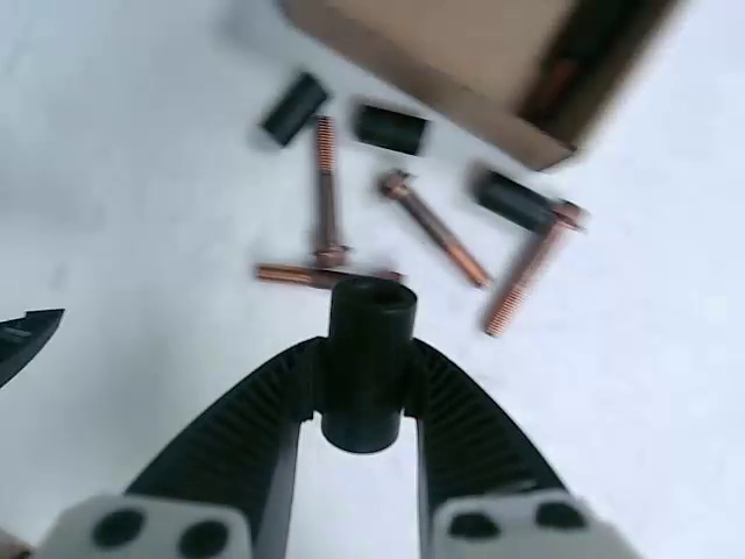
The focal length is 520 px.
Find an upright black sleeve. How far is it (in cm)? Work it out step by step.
Location: (369, 348)
Opposite edges: (357, 453), (375, 278)
Apparent size = √((375 - 357)² + (453 - 278)²) = 176 px
Real size ≈ 4.3 cm
Depth = focal length · real size / apparent size = 520 · 4.3 / 176 = 12.7 cm
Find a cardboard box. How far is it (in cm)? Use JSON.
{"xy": [467, 51], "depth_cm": 25.2}
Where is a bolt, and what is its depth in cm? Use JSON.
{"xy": [525, 273], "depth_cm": 25.5}
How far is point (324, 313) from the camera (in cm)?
26.5
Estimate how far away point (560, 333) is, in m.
0.264
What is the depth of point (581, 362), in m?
0.265
